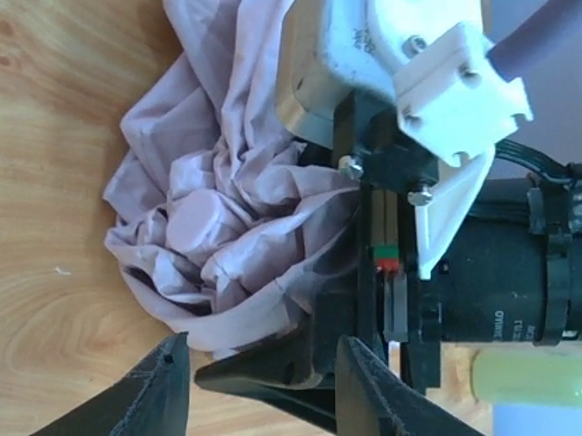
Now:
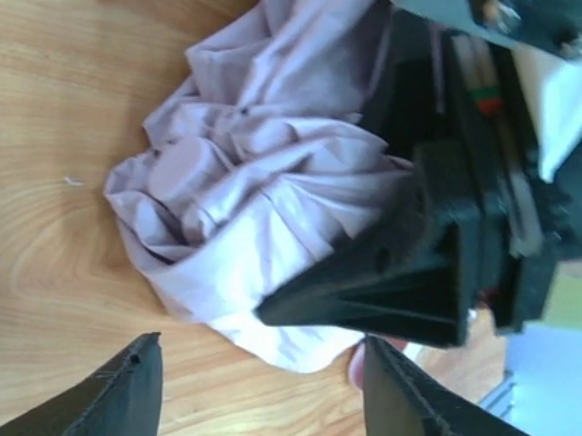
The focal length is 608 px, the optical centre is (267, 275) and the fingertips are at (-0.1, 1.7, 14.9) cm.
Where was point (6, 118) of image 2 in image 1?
[5, 219]
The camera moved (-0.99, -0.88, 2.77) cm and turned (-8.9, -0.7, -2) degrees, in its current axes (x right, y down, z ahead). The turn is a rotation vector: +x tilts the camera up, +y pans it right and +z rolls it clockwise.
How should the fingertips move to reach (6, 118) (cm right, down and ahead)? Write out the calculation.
Match in image 1: (5, 219)
Lens distortion: small
Corrected for the turn = (5, 219) rotated by (8.9, 0.7, 2) degrees = (10, 113)
Parallax in y = 113 - 118 = -5 px, too small to triangulate
Estimated depth ~ 17.0 cm
Right of the camera = (x - centre x) * depth / focal length = (6 - 267) * 17.0 / 608 = -7.3 cm
Down from the camera = (y - centre y) * depth / focal length = (118 - 275) * 17.0 / 608 = -4.4 cm
From the fingertips = (right, down, depth) - fingertips = (-7.3, -4.4, 17.0) - (-0.1, 1.7, 14.9) = (-7.2, -6.1, 2.1) cm
Is that point where the fingertips would close? no
